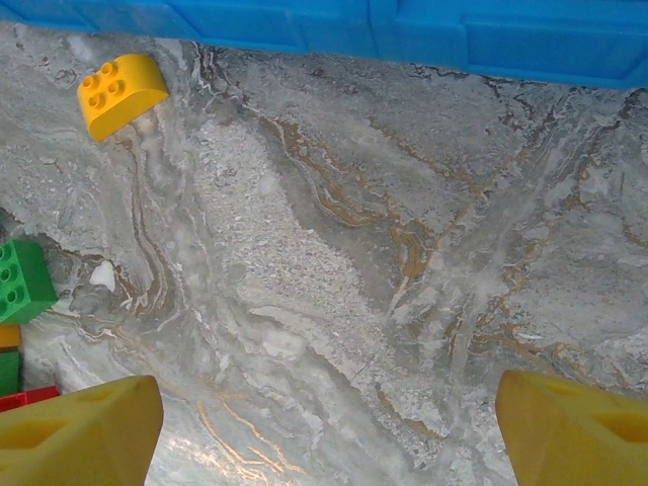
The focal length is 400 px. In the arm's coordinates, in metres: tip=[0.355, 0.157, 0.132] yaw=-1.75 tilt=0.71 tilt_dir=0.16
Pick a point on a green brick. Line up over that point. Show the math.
Green brick: at (20, 281)
Spot straight below the gripper: (391, 358)
Error right in the picture ≈ -0.232 m
Error up in the picture ≈ 0.048 m
Picture right, in the arm's axes = (cos(yaw), sin(yaw)) = (cos(-1.75), sin(-1.75)) = (-0.178, -0.984)
Picture up, in the arm's axes = (-sin(yaw), cos(yaw)) = (0.984, -0.178)
Move = error right × picture right + error up × picture up = -0.232 × (-0.178, -0.984) + 0.048 × (0.984, -0.178) = (0.089, 0.220) m
Goal = tip + move = (0.355, 0.157) + (0.089, 0.220) = (0.444, 0.377) m
Length of the move = √(0.089² + 0.220²) = 0.237 m
Lined up before moving (within 0.02 m)? 0.237 ≥ 0.02, so no
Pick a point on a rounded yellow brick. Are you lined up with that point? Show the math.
Rounded yellow brick: at (122, 93)
Spot straight below the gripper: (391, 358)
Error right in the picture ≈ -0.160 m
Error up in the picture ≈ 0.166 m
Picture right, in the arm's axes = (cos(yaw), sin(yaw)) = (cos(-1.75), sin(-1.75)) = (-0.178, -0.984)
Picture up, in the arm's axes = (-sin(yaw), cos(yaw)) = (0.984, -0.178)
Move = error right × picture right + error up × picture up = -0.160 × (-0.178, -0.984) + 0.166 × (0.984, -0.178) = (0.192, 0.128) m
Goal = tip + move = (0.355, 0.157) + (0.192, 0.128) = (0.547, 0.285) m
Length of the move = √(0.192² + 0.128²) = 0.231 m
Lined up (within 0.02 m)? 0.231 ≥ 0.02, so no
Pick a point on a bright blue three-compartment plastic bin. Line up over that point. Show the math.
Bright blue three-compartment plastic bin: at (425, 35)
Spot straight below the gripper: (391, 358)
Error right in the picture ≈ 0.030 m
Error up in the picture ≈ 0.140 m
Picture right, in the arm's axes = (cos(yaw), sin(yaw)) = (cos(-1.75), sin(-1.75)) = (-0.178, -0.984)
Picture up, in the arm's axes = (-sin(yaw), cos(yaw)) = (0.984, -0.178)
Move = error right × picture right + error up × picture up = 0.030 × (-0.178, -0.984) + 0.140 × (0.984, -0.178) = (0.132, -0.054) m
Goal = tip + move = (0.355, 0.157) + (0.132, -0.054) = (0.487, 0.103) m
Length of the move = √(0.132² + (-0.054)²) = 0.143 m
Lined up before moving (within 0.02 m)? 0.143 ≥ 0.02, so no
